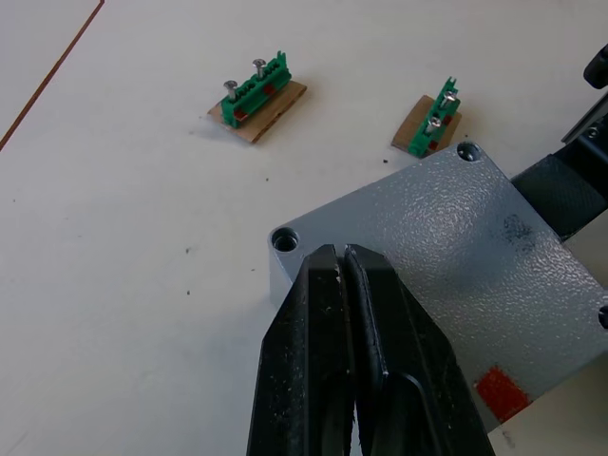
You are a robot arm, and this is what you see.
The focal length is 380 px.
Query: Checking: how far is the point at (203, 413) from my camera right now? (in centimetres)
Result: 13.2 cm
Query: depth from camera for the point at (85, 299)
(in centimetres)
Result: 14.6 cm
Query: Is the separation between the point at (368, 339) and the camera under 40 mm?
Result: No
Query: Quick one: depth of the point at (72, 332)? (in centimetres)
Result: 14.0 cm
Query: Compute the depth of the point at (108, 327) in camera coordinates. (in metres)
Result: 0.142 m
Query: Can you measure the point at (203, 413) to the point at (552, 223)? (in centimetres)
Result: 13.4 cm
